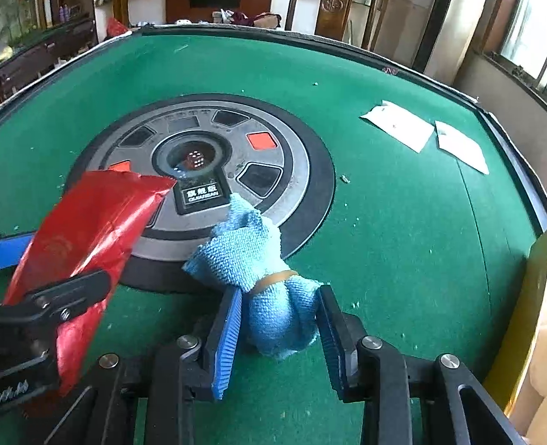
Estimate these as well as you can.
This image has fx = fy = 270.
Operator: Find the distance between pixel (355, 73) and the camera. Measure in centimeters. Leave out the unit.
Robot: 38.7
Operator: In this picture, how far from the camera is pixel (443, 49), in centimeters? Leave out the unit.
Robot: 129.0
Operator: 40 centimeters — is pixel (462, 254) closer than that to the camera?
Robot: Yes.
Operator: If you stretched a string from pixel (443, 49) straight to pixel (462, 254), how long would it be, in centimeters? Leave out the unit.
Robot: 195.9
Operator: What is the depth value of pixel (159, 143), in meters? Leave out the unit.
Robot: 0.212
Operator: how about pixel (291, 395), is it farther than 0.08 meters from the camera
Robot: Yes.
